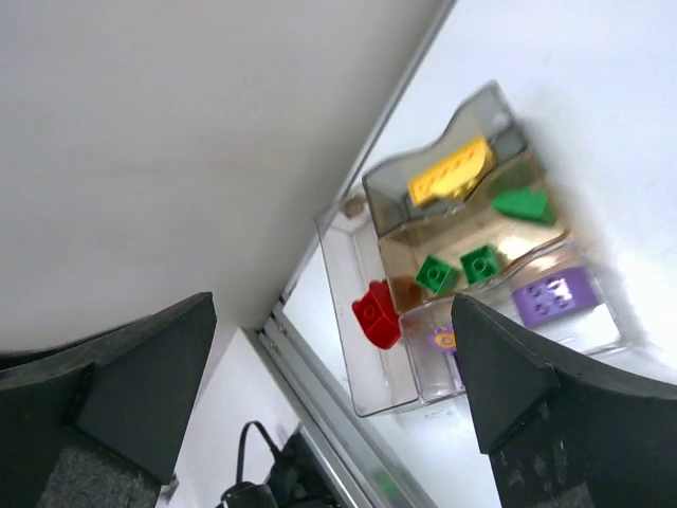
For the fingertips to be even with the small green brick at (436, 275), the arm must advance 16.5 cm.
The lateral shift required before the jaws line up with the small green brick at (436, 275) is 9.2 cm right.
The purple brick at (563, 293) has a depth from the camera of 32.6 cm.
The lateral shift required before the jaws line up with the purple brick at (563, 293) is 17.5 cm right.
